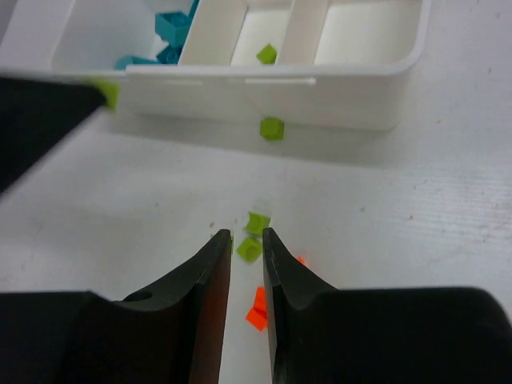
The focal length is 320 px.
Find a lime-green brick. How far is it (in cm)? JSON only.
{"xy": [270, 126], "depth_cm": 26.5}
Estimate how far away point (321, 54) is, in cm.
27.3
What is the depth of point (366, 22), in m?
0.263
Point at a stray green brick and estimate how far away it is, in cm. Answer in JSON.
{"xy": [250, 250], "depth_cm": 24.9}
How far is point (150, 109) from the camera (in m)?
0.326
